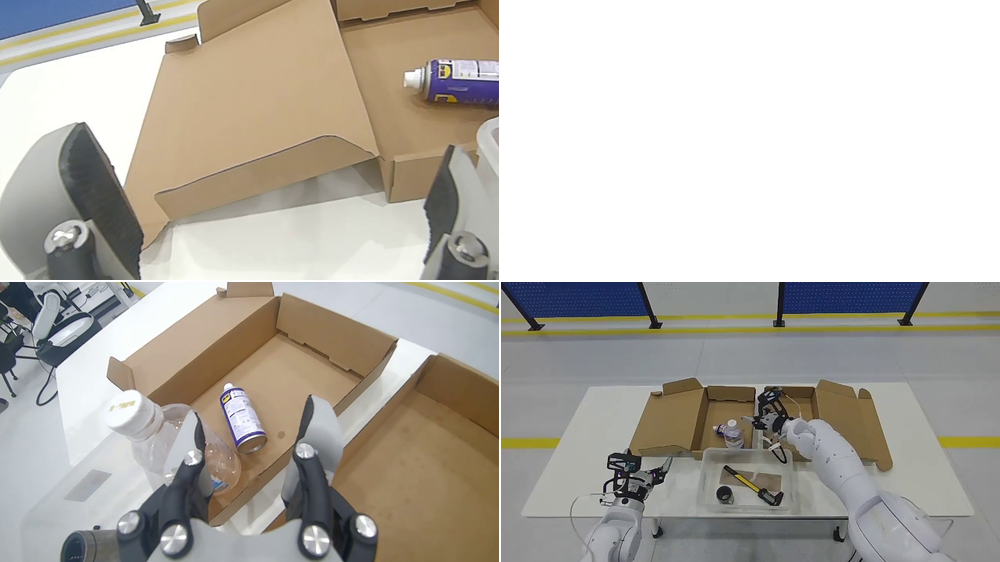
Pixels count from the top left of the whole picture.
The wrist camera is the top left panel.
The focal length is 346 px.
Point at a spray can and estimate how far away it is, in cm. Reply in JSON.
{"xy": [464, 80], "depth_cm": 33.9}
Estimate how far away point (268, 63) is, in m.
0.417
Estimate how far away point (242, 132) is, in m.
0.360
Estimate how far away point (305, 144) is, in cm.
25.4
